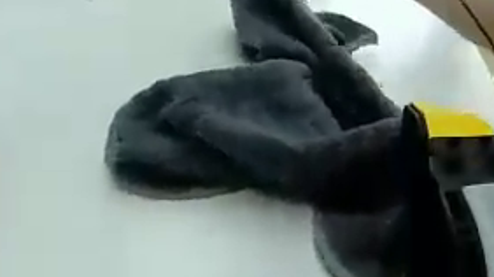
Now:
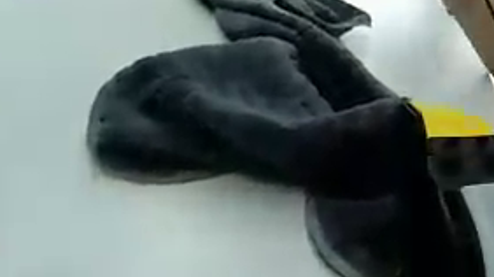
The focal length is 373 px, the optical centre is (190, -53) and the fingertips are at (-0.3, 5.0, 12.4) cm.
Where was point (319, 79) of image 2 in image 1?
[332, 97]
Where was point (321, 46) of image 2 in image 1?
[335, 65]
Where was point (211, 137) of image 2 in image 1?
[221, 157]
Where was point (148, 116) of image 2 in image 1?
[163, 136]
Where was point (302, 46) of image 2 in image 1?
[315, 65]
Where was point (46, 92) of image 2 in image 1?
[63, 113]
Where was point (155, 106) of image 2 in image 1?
[169, 127]
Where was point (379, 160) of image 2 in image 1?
[385, 175]
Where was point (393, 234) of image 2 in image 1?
[398, 246]
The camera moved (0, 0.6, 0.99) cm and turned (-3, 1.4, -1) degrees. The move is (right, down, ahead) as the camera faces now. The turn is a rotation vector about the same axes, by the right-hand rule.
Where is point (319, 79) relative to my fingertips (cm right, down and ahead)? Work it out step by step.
In image 1: (332, 97)
Lens distortion: too large to triangulate
Depth by eye ≈ 28.3 cm
Right of the camera ≈ 10.8 cm
Down from the camera ≈ 11.0 cm
From the fingertips = (right, down, depth) - fingertips = (10.8, 11.0, 28.3) - (-0.3, 5.0, 12.4) = (11.1, 6.0, 15.9) cm
Would the fingertips close on that exact spot? no
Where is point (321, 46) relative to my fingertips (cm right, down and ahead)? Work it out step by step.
In image 1: (335, 65)
Lens distortion: too large to triangulate
Depth by eye ≈ 29.7 cm
Right of the camera ≈ 11.2 cm
Down from the camera ≈ 8.5 cm
From the fingertips = (right, down, depth) - fingertips = (11.2, 8.5, 29.7) - (-0.3, 5.0, 12.4) = (11.5, 3.5, 17.3) cm
Would the fingertips close on that exact spot? no
